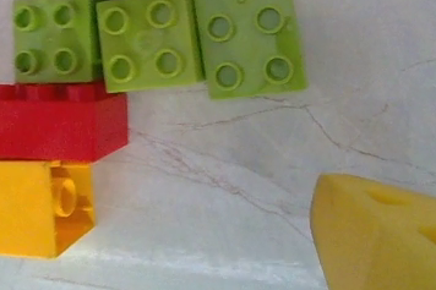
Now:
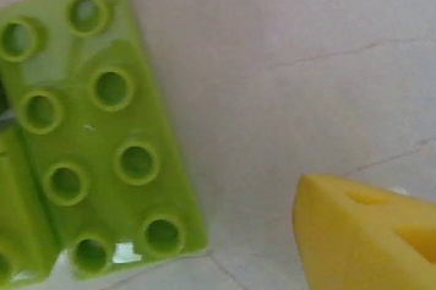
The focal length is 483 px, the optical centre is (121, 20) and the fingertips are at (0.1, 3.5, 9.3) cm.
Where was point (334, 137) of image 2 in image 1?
[412, 35]
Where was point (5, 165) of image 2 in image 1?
[184, 5]
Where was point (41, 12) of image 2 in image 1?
out of view
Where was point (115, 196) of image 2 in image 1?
[251, 39]
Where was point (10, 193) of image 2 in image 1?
[184, 23]
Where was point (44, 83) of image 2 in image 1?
out of view
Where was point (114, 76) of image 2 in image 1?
out of view
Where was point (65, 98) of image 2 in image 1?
out of view
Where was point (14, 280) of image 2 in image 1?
[177, 75]
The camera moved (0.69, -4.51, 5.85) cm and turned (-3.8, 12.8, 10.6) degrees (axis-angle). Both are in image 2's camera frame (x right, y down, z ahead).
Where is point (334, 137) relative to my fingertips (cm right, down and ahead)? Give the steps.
Same point in image 1: (412, 35)
Lens distortion: small
With the camera's turn undone = (412, 35) rotated by (3.8, -12.8, -10.6) degrees = (277, -36)
Disparity in y = -36 - 137 = -173 px
Pixels from centre = -36 - 20 = -56 px
Depth = (focal length * move down - pixels from centre * move ahead) / disparity = (483 * (-4.51) - (-56) * 5.85) / (-173) = (-2178.33 - (-327.6)) / (-173) = -1850.73 / (-173) = 10.7 cm
Right of the camera = (x - centre x) * depth / focal length = (334 - 121) * 10.7 / 483 = 4.7 cm
Down from the camera = (y - centre y) * depth / focal length = (137 - 20) * 10.7 / 483 = 2.6 cm
From the fingertips = (right, down, depth) - fingertips = (4.7, 2.6, 10.7) - (0.1, 3.5, 9.3) = (4.6, -0.9, 1.4) cm
Between the fingers? no
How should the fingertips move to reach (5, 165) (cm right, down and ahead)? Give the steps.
Same point in image 1: (184, 5)
Lens distortion: small
With the camera's turn undone = (184, 5) rotated by (3.8, -12.8, -10.6) degrees = (69, -28)
Disparity in y = -28 - 165 = -193 px
Pixels from centre = -28 - 20 = -48 px
Depth = (focal length * move down - pixels from centre * move ahead) / disparity = (483 * (-4.51) - (-48) * 5.85) / (-193) = (-2178.33 - (-280.8)) / (-193) = -1897.53 / (-193) = 9.8 cm
Right of the camera = (x - centre x) * depth / focal length = (5 - 121) * 9.8 / 483 = -2.4 cm
Down from the camera = (y - centre y) * depth / focal length = (165 - 20) * 9.8 / 483 = 2.9 cm
From the fingertips = (right, down, depth) - fingertips = (-2.4, 2.9, 9.8) - (0.1, 3.5, 9.3) = (-2.5, -0.6, 0.5) cm
Between the fingers? maybe
